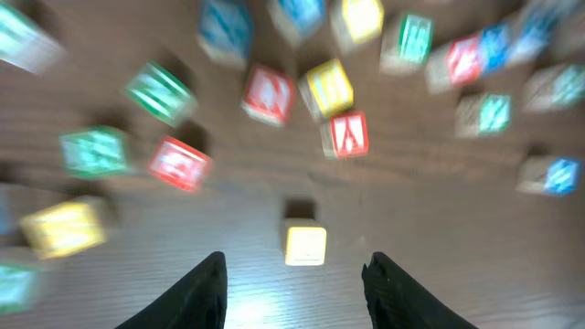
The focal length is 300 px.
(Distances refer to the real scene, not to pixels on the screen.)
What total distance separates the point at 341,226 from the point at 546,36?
26.3cm

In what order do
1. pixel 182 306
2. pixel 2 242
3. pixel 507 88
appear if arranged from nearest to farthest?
pixel 182 306, pixel 2 242, pixel 507 88

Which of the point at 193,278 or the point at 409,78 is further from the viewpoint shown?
the point at 409,78

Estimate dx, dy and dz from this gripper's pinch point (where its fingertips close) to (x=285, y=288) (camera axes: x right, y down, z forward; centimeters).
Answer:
(-0.7, 7.6, 16.7)

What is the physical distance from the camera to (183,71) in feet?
0.773

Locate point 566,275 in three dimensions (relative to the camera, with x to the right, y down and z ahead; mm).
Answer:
(312, 127, 338)

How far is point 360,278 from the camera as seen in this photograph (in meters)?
0.279

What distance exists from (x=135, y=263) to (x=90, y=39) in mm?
174

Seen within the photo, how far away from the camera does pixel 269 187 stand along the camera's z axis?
10.04 inches

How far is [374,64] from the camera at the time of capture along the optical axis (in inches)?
10.74

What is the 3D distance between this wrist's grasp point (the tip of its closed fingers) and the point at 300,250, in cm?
14.1

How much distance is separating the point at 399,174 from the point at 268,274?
0.502 ft

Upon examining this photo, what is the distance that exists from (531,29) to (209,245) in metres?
0.350

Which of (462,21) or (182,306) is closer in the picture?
(182,306)

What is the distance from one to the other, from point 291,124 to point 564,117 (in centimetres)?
31.3

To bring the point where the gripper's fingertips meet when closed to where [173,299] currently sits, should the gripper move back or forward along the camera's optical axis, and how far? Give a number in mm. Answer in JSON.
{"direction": "back", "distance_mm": 31}

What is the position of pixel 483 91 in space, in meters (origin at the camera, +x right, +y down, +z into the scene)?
(0.193, -0.075, 0.302)

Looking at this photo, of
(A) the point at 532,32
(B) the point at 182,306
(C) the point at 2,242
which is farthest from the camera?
(A) the point at 532,32

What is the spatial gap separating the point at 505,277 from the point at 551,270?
0.064 meters

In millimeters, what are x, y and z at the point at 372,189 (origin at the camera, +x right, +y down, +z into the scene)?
(72, 23, 278)

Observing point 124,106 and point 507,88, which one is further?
point 507,88

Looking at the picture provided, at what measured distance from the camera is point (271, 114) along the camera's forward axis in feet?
0.732

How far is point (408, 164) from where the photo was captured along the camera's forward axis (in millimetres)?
285

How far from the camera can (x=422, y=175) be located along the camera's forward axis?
11.38 inches

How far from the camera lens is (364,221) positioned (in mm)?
277

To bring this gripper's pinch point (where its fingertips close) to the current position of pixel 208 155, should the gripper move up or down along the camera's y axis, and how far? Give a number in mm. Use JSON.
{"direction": "up", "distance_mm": 41}

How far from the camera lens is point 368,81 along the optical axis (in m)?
0.272
